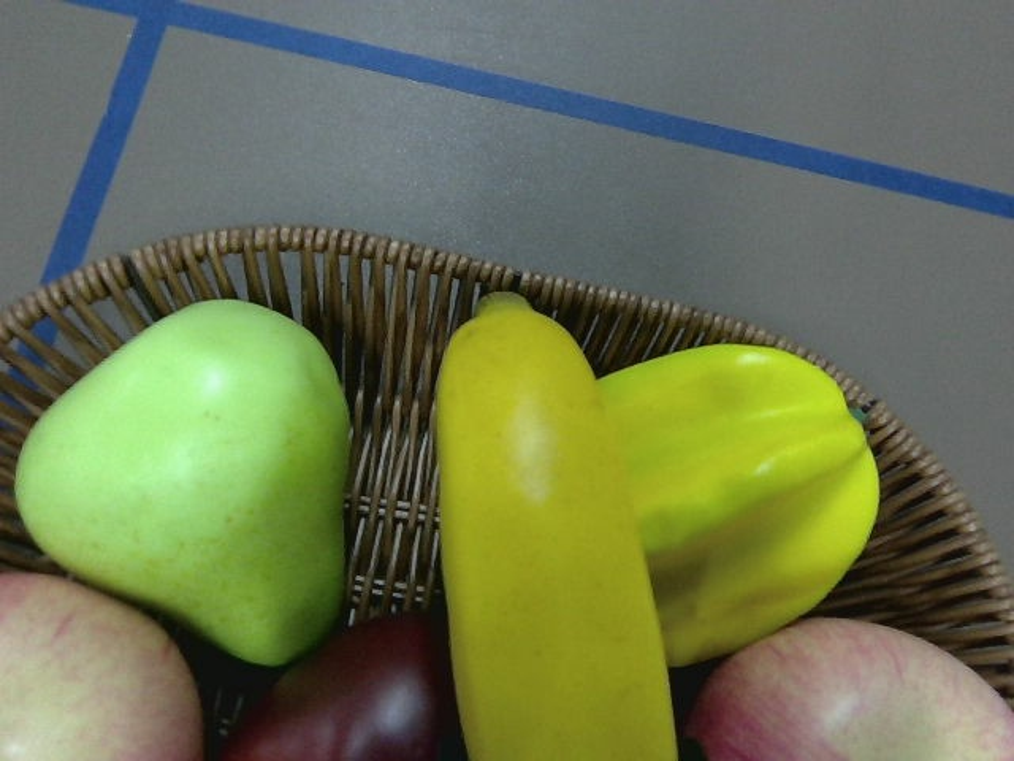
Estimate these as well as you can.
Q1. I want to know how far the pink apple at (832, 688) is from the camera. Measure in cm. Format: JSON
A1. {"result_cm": 15.1}

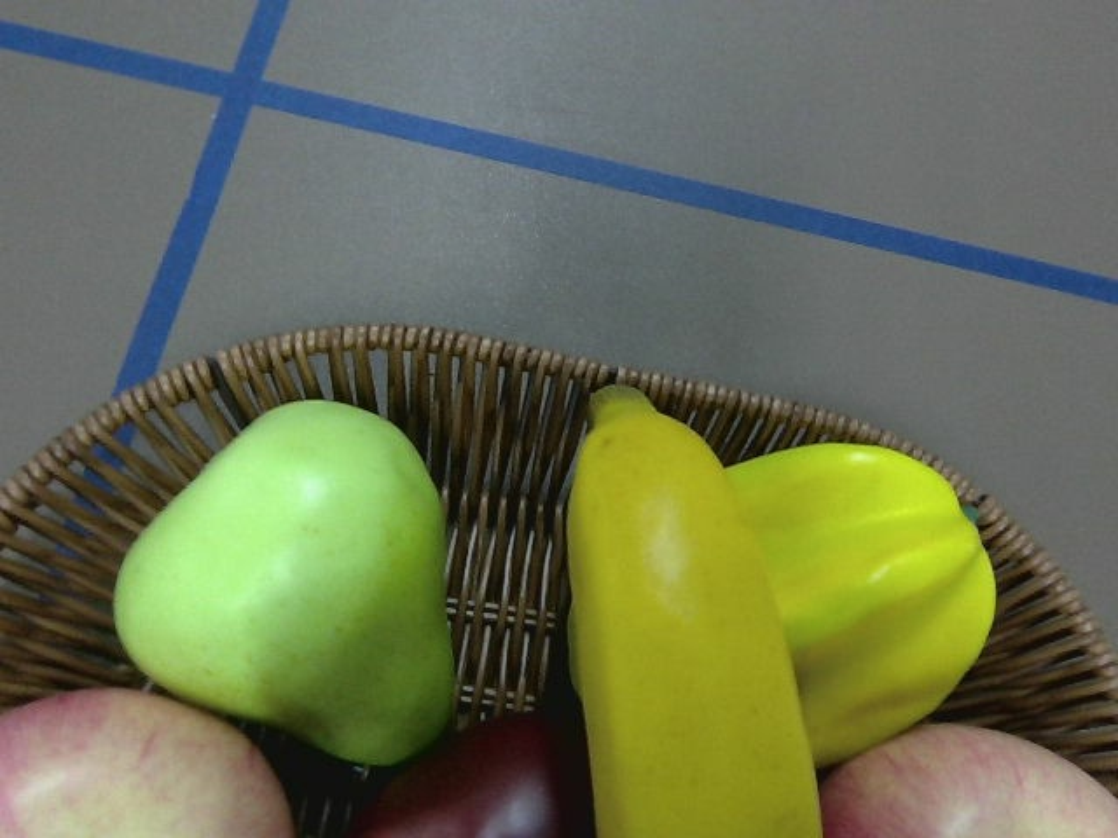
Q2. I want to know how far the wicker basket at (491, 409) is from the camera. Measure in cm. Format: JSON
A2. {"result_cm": 22.0}

